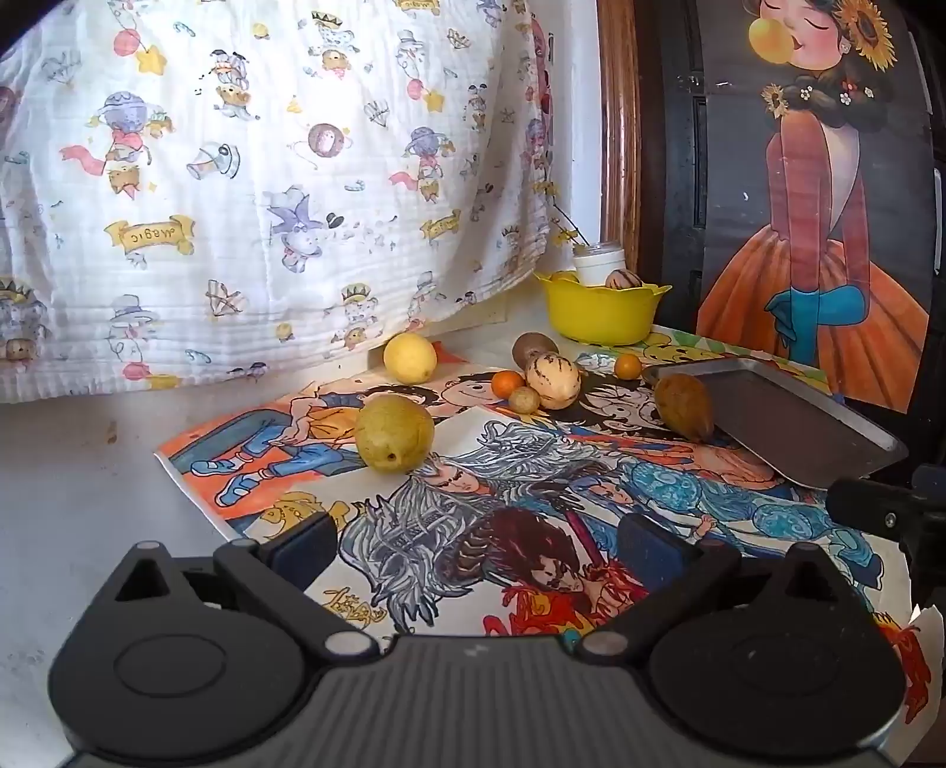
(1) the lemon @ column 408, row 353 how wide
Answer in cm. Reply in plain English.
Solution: The lemon @ column 408, row 353 has a width of 5.7 centimetres.
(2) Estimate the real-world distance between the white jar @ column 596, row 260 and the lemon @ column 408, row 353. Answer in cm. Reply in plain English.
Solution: The distance of the white jar @ column 596, row 260 from the lemon @ column 408, row 353 is about 33.8 centimetres.
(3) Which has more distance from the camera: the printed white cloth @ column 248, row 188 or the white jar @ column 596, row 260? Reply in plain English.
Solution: When the white jar @ column 596, row 260 and the printed white cloth @ column 248, row 188 are compared by camera distance, the farther is the white jar.
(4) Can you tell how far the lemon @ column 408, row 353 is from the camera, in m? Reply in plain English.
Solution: From the viewpoint of this photo, the lemon @ column 408, row 353 is 0.458 metres away.
